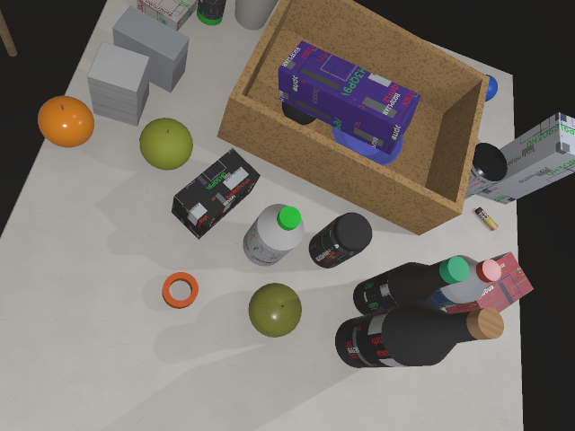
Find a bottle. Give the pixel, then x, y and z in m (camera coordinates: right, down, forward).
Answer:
[411, 335], at (0.143, 0.138, 0.508)

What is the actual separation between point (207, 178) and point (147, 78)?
191 millimetres

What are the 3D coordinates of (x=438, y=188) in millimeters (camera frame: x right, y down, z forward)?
(267, -48, 780)

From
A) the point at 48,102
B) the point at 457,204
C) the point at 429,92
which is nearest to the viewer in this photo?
the point at 48,102

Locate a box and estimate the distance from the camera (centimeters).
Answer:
(119, 83), 61.9 centimeters

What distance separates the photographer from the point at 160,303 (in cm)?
63.4

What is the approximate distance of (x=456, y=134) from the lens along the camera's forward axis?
0.810 metres

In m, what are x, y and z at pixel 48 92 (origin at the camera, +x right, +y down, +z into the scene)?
(-0.822, -0.426, 1.526)

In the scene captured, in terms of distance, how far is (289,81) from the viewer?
679 millimetres

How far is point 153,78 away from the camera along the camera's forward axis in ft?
2.400

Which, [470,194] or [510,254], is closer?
[510,254]

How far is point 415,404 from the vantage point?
69.8 cm

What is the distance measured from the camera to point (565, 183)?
6.982 ft

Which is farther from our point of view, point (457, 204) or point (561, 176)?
point (561, 176)

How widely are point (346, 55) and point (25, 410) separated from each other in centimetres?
78.1

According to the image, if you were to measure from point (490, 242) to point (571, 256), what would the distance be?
1.454 m

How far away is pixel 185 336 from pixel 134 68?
1.278 ft

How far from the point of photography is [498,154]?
77.4 cm

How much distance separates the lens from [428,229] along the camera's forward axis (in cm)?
77.2
